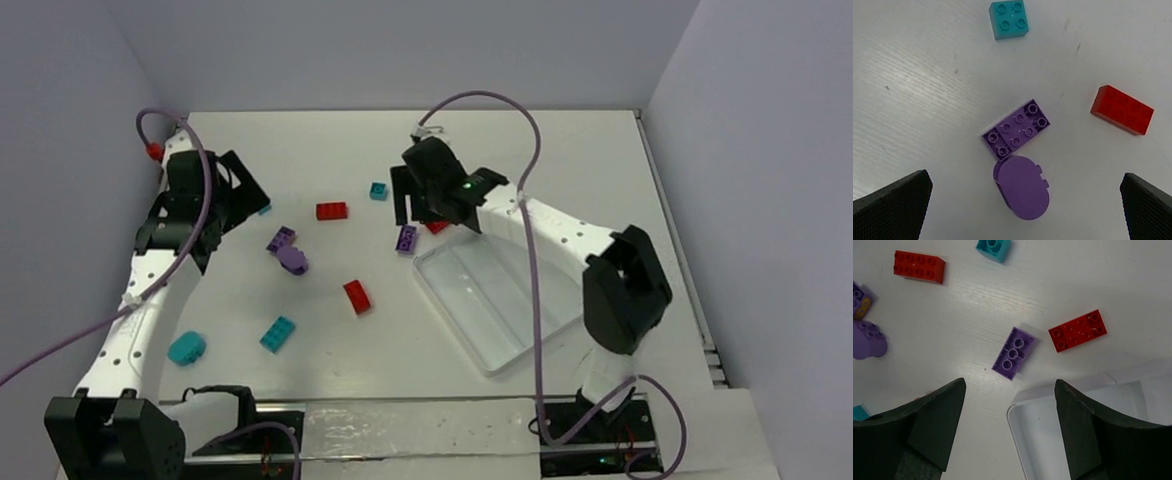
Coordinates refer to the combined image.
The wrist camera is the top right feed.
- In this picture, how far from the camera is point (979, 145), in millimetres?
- About 336 mm from the camera.
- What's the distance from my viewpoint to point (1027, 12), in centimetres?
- Approximately 35.3 cm.
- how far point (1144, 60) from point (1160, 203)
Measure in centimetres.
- I get 31.5 cm.
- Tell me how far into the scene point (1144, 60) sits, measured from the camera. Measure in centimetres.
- The depth is 38.1 cm.
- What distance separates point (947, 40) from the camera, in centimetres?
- 33.4 cm, roughly.
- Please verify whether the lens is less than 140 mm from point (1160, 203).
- yes
